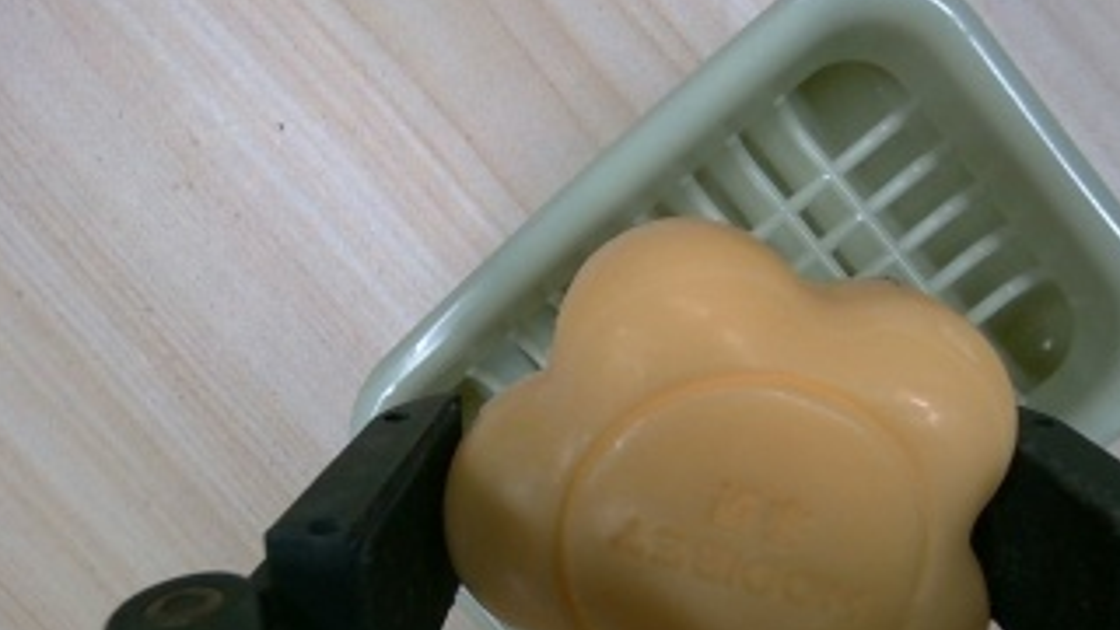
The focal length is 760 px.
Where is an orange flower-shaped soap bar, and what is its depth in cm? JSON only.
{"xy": [722, 484], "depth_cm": 7.3}
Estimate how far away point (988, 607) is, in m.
0.086
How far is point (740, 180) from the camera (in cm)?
13.2
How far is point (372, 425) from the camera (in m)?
0.089
